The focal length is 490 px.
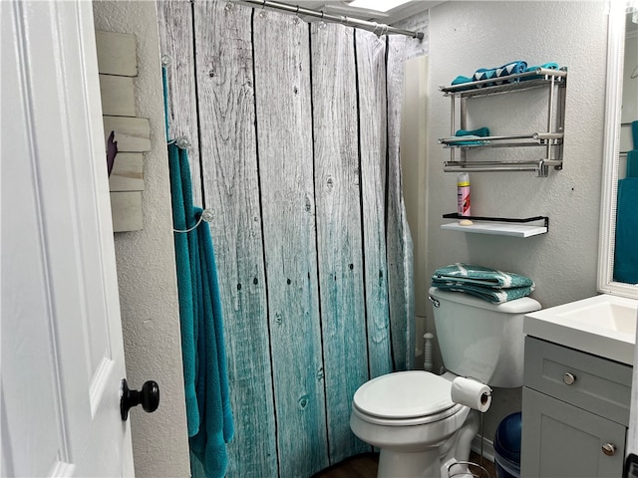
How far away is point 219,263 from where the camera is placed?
1772 mm

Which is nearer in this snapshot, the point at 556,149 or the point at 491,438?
the point at 556,149

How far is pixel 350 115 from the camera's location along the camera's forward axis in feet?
6.88

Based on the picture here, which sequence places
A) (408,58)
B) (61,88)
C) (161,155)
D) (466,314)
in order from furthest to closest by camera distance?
(408,58) > (466,314) > (161,155) > (61,88)

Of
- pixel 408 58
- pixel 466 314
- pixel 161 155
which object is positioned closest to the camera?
pixel 161 155

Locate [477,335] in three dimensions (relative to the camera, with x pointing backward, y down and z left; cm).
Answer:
(-194, 38, -62)

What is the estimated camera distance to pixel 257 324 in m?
1.89

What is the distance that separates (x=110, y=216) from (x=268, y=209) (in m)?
1.09

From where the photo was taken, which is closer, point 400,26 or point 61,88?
point 61,88

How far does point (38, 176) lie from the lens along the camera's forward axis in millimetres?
437

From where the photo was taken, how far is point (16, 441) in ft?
1.16

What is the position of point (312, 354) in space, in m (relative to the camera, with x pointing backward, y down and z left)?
(-2.08, 0.48, 0.03)

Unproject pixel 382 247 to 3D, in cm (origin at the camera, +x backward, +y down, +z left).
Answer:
(-227, 4, -29)

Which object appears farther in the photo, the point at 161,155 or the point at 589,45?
the point at 589,45

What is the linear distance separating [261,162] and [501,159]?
3.24 ft

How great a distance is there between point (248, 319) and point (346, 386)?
0.64 m

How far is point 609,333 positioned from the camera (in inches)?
52.5

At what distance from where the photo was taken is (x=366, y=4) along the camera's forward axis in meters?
2.12

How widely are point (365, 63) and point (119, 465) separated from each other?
71.9 inches

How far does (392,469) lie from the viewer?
1.87m

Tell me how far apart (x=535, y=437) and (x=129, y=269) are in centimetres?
131

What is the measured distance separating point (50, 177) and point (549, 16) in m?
1.92

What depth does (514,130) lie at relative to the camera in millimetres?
1978
